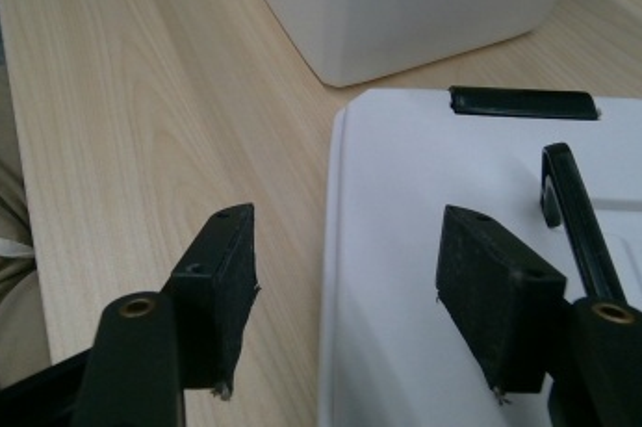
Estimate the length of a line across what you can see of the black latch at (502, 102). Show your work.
True span ≈ 6.8 cm
Edge pixels: (451, 100), (593, 106)
Apparent span = √((593 − 451)² + (106 − 100)²) = 142 px
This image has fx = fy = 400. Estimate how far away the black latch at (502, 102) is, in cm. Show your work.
Distance from the camera = focal length × true span ÷ apparent span = 400 × 6.8 ÷ 142 = 19.2 cm
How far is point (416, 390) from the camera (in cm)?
12.9
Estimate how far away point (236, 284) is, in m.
0.086
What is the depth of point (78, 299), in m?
0.170
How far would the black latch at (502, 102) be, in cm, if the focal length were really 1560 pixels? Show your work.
Distance from the camera = focal length × true span ÷ apparent span = 1560 × 6.8 ÷ 142 = 74.7 cm
